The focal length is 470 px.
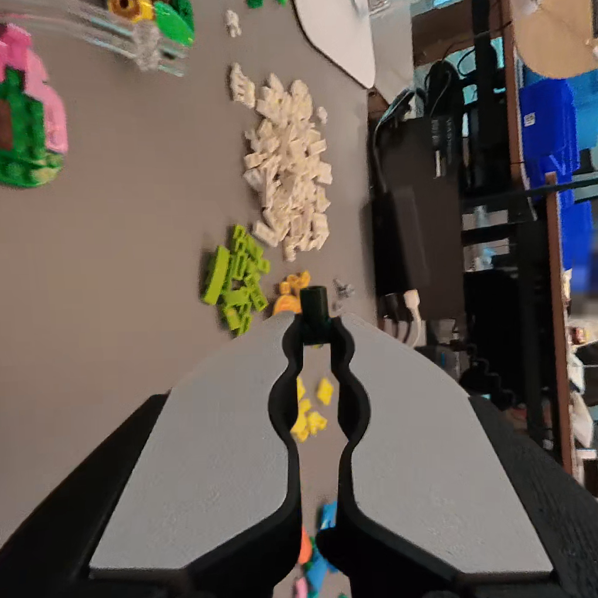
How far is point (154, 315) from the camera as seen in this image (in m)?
0.237

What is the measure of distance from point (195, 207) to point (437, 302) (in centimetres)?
38.1

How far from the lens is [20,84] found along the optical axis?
0.186 meters

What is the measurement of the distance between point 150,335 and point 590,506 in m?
0.203

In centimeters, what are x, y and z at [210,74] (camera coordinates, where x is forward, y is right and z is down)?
(29.7, -5.1, -13.0)

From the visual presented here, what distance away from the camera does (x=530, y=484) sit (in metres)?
0.072

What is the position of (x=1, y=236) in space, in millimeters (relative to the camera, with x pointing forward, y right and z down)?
(181, -108, -21)

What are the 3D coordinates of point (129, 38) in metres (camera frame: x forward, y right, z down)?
(0.226, -0.074, -0.113)

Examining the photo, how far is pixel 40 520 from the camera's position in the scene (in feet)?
0.228

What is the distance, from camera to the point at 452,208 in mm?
590

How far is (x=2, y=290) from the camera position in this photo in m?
0.178

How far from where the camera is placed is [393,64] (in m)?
0.614

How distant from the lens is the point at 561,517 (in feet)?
0.217

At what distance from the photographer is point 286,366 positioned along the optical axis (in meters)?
0.103
